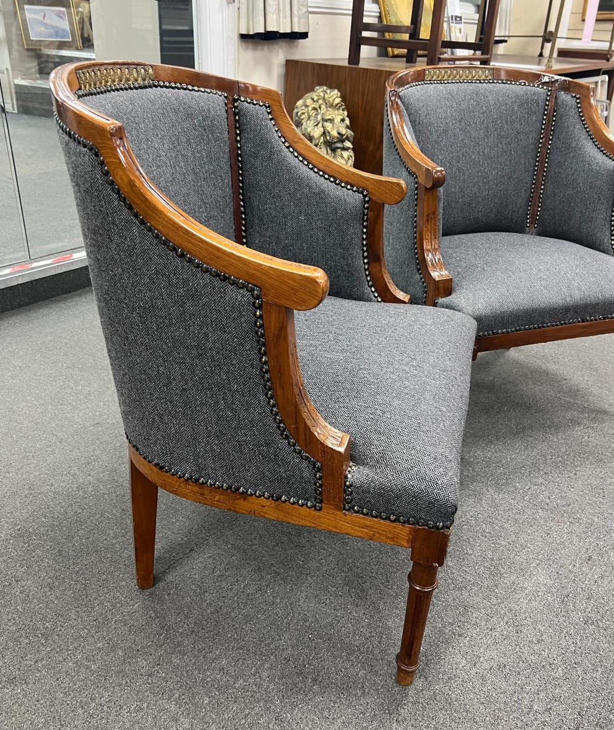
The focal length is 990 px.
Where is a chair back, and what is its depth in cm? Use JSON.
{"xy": [169, 285], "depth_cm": 134.7}
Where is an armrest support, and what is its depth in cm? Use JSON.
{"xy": [234, 264], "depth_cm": 129.5}
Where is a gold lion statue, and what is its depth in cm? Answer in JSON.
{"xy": [325, 123], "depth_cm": 302.4}
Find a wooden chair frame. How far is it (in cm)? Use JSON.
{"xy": [275, 315], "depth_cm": 131.6}
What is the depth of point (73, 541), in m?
1.817
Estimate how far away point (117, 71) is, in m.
1.605
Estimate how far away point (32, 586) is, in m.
1.711
